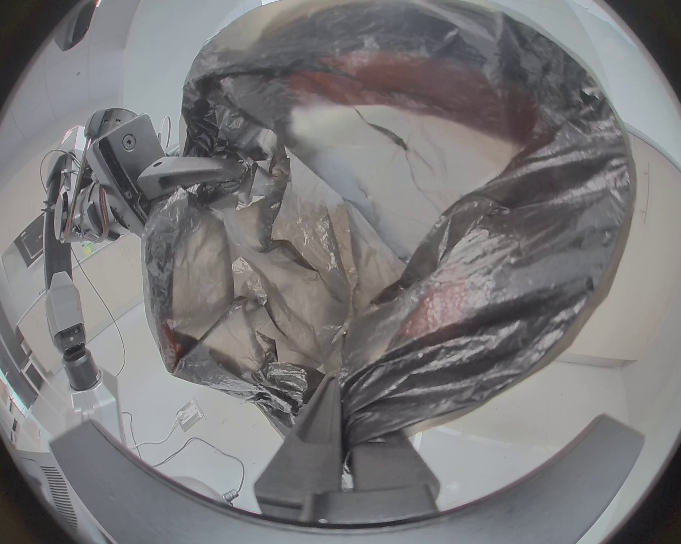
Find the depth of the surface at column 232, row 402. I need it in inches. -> ~22.0 inches
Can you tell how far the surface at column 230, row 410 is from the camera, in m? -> ~0.528 meters
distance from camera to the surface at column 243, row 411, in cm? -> ~52.6 centimeters
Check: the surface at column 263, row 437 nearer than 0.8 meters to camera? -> Yep
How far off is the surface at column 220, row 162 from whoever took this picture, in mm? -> ~85 millimeters
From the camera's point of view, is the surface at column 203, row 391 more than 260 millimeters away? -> Yep
